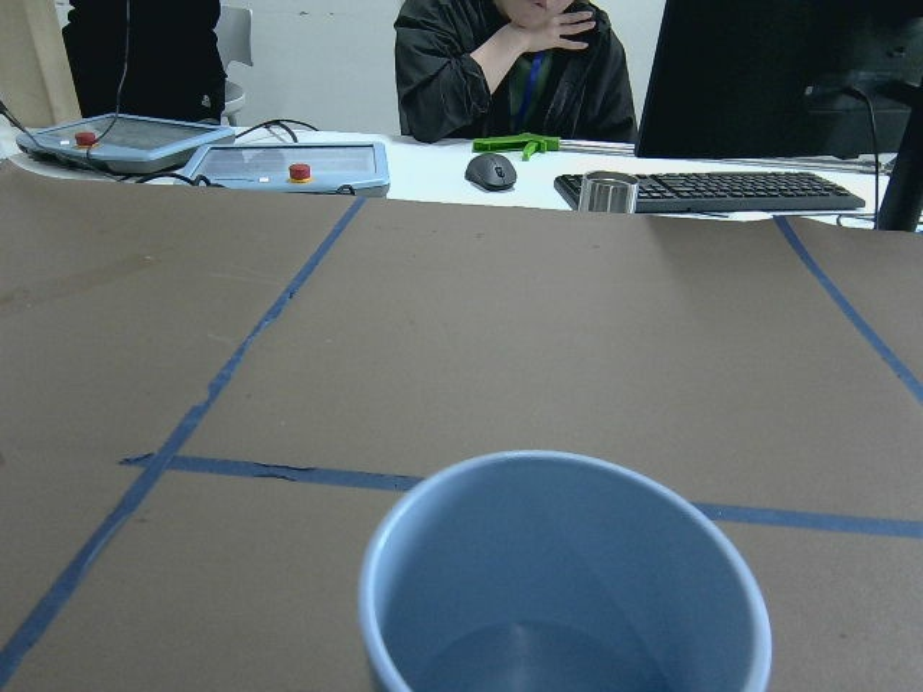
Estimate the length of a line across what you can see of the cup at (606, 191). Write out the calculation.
True span: about 5.4 cm
Endpoints: (582, 190), (637, 193)
Span in the image = sqrt((637 - 582)^2 + (193 - 190)^2) = 55 px
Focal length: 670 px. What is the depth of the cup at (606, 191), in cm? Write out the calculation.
Distance = focal length * true span / span in the image = 670 * 5.4 / 55 = 65.8 cm
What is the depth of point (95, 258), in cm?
51.6
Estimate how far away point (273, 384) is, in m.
0.376
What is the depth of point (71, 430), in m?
0.335
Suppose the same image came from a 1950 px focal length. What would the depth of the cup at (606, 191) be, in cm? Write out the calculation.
Distance = focal length * true span / span in the image = 1950 * 5.4 / 55 = 191.5 cm
